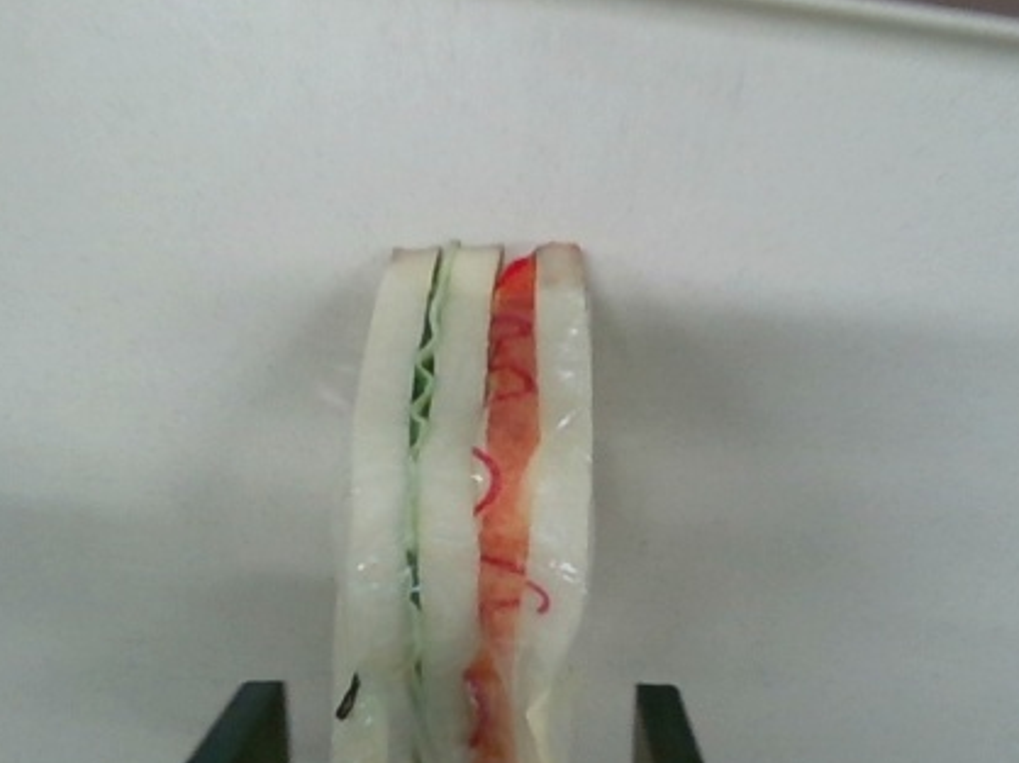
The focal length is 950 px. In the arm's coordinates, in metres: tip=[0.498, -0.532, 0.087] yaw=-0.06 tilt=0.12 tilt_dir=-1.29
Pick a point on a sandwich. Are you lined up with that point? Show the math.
Sandwich: pixel (474, 598)
Spot straight below the gripper: (467, 672)
Offset right in the picture ≈ 0.002 m
Offset up in the picture ≈ 0.014 m
Picture right, in the arm's axes = (cos(yaw), sin(yaw)) = (cos(-0.06), sin(-0.06)) = (0.998, -0.060)
Picture up, in the arm's axes = (-sin(yaw), cos(yaw)) = (0.060, 0.998)
Move = offset right * picture right + offset up * picture up = 0.002 * (0.998, -0.060) + 0.014 * (0.060, 0.998) = (0.003, 0.014) m
Goal = tip + move = (0.498, -0.532) + (0.003, 0.014) = (0.501, -0.518) m
Distance to move = sqrt(0.003^2 + 0.014^2) = 0.014 m
Lined up (within 0.02 m)? 0.014 < 0.02, so yes
